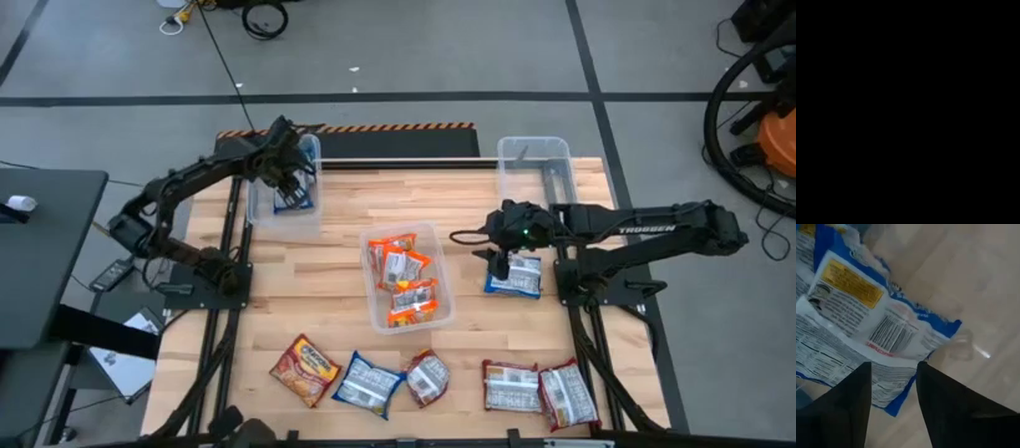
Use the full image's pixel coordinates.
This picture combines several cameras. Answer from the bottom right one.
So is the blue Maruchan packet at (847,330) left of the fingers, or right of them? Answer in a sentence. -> To reach the blue Maruchan packet at (847,330), the hand has to go left.
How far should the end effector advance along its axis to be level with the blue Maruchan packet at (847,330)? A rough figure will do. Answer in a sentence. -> In the pointing direction, the distance still to close between the jaws and the blue Maruchan packet at (847,330) is 0.02 m.
